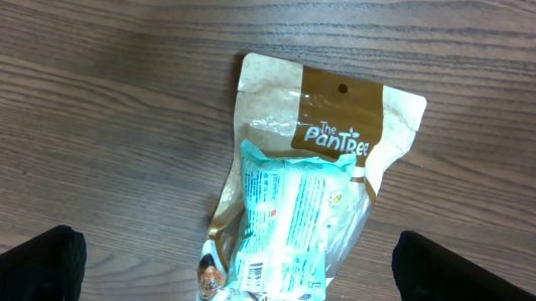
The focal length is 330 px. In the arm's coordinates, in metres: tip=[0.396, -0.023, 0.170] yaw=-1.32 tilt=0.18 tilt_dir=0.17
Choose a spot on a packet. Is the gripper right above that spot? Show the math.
Packet: pixel (330, 119)
Going straight down, the gripper lands at: (230, 112)
Offset right in the picture ~ 0.069 m
Offset up in the picture ~ 0.004 m
Picture right, in the arm's axes = (cos(yaw), sin(yaw)) = (cos(-1.32), sin(-1.32)) = (0.248, -0.969)
Picture up, in the arm's axes = (-sin(yaw), cos(yaw)) = (0.969, 0.248)
Move = offset right * picture right + offset up * picture up = 0.069 * (0.248, -0.969) + 0.004 * (0.969, 0.248) = (0.021, -0.066) m
Goal = tip + move = (0.396, -0.023) + (0.021, -0.066) = (0.417, -0.089) m
Length of the move = sqrt(0.021**2 + (-0.066)**2) = 0.069 m
Lined up (within 0.02 m)? 0.069 >= 0.02, so no
